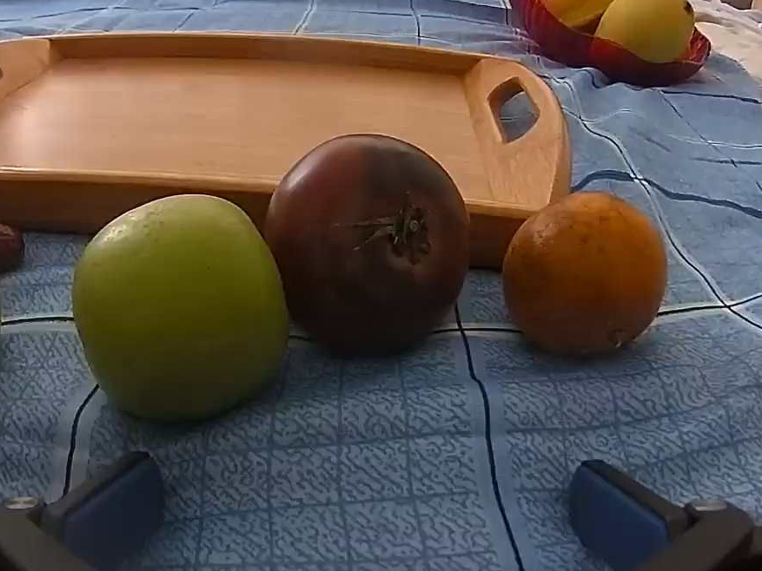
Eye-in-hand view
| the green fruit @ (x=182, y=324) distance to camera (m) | 0.146 |
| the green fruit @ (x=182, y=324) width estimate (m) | 0.052 |
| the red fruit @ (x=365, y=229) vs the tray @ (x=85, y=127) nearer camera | red fruit |
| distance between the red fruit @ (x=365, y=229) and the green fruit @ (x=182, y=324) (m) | 0.056 |
